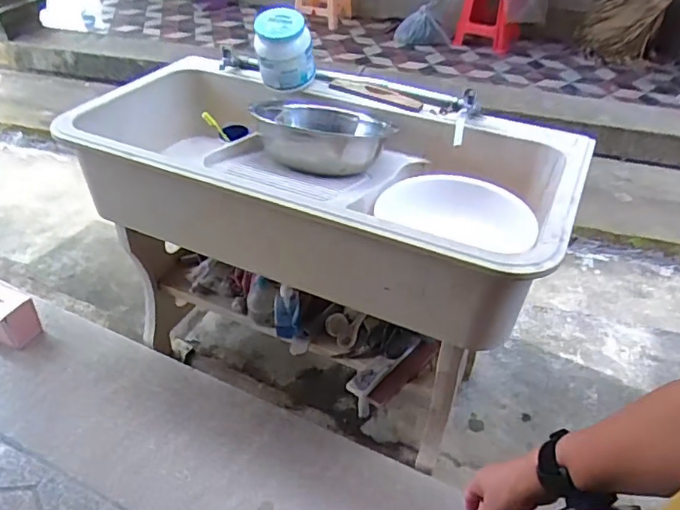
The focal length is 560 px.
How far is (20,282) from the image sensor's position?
216.7cm

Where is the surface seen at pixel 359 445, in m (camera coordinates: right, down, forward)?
(0.050, 0.503, 1.469)

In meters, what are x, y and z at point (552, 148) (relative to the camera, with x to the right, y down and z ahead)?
(0.475, -0.238, 1.262)

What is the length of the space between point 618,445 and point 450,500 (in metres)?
0.991

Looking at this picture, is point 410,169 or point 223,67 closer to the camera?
point 410,169

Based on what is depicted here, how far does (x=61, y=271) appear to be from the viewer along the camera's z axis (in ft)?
7.651

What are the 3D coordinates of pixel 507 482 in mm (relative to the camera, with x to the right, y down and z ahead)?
(174, 236, 584)

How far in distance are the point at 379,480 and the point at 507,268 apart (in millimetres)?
754

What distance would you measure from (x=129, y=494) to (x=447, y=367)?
822mm

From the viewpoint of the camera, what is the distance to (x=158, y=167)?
3.716ft

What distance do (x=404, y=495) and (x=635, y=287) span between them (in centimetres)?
145.3

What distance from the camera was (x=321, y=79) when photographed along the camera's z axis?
1417 millimetres

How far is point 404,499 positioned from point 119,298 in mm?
1389

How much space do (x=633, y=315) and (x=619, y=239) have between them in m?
0.509

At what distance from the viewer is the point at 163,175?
113.9cm

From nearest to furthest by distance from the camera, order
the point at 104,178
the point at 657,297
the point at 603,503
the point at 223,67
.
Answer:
1. the point at 603,503
2. the point at 104,178
3. the point at 223,67
4. the point at 657,297

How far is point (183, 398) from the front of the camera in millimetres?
1531

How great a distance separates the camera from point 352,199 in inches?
45.15

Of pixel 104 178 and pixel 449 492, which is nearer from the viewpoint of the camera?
pixel 104 178

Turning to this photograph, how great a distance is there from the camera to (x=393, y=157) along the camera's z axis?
1.376 meters

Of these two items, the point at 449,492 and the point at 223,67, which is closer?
the point at 449,492

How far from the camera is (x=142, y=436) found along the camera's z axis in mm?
1447

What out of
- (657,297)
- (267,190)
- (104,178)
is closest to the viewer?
(267,190)
